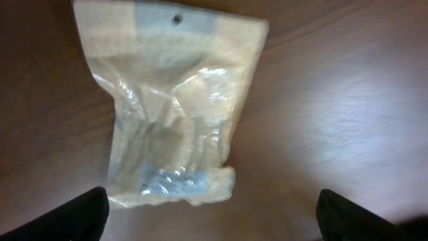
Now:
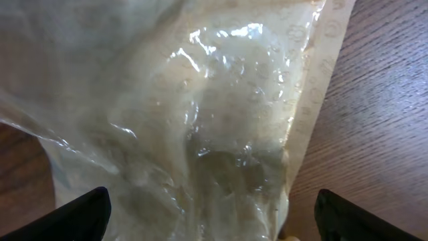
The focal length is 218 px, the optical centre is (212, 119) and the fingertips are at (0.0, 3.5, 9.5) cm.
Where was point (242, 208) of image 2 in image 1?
[208, 143]
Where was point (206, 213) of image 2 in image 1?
[194, 142]
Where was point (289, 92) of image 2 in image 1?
[232, 95]
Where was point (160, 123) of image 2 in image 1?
[181, 99]
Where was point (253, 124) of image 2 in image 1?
[216, 109]
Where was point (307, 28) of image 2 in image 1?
[240, 73]
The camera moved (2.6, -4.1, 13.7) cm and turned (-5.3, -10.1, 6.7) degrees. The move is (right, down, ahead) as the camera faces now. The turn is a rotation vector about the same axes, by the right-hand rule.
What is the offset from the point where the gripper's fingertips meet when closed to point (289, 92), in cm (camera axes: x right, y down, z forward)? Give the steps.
Match in image 1: (232, 95)
Lens distortion: small
With the camera's turn undone = (232, 95) rotated by (5.3, 10.1, -6.7) degrees = (268, 69)
Shift in y = 69 - 92 = -23 px
Pixels from centre = 69 - 119 = -50 px
Depth = (focal length × move down - pixels from centre × move ahead) / shift = (218 × (-4.1) - (-50) × 13.7) / (-23) = (-893.8 - (-685)) / (-23) = -208.8 / (-23) = 9.1 cm
Right of the camera = (x - centre x) × depth / focal length = (289 - 212) × 9.1 / 218 = 3.2 cm
Down from the camera = (y - centre y) × depth / focal length = (92 - 119) × 9.1 / 218 = -1.1 cm
Offset = (right, down, depth) - fingertips = (3.2, -1.1, 9.1) - (0.0, 3.5, 9.5) = (3.2, -4.6, -0.4) cm
If I closed now, would that point be between the fingertips? no
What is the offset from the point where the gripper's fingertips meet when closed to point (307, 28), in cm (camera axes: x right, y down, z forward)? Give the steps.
Match in image 1: (240, 73)
Lens distortion: small
With the camera's turn undone = (240, 73) rotated by (5.3, 10.1, -6.7) degrees = (274, 44)
Shift in x = 274 - 307 = -33 px
Pixels from centre = 274 - 212 = 62 px
Depth = (focal length × move right - pixels from centre × move ahead) / shift = (218 × 2.6 - 62 × 13.7) / (-33) = (566.8 - 849.4) / (-33) = -282.6 / (-33) = 8.6 cm
Right of the camera = (x - centre x) × depth / focal length = (307 - 212) × 8.6 / 218 = 3.7 cm
Down from the camera = (y - centre y) × depth / focal length = (28 - 119) × 8.6 / 218 = -3.6 cm
Offset = (right, down, depth) - fingertips = (3.7, -3.6, 8.6) - (0.0, 3.5, 9.5) = (3.7, -7.1, -0.9) cm
If I closed now, would that point be between the fingertips? no
